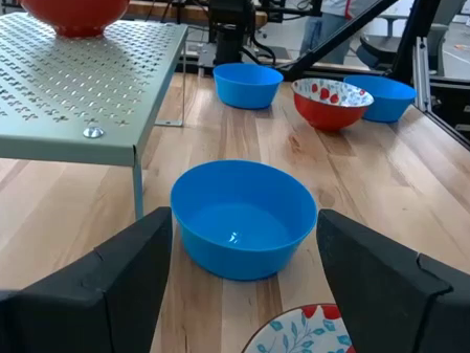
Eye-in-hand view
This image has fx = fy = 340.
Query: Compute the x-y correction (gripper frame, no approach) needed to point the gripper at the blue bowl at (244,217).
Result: 0.013 m right, 0.102 m down
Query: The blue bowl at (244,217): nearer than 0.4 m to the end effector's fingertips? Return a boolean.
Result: true
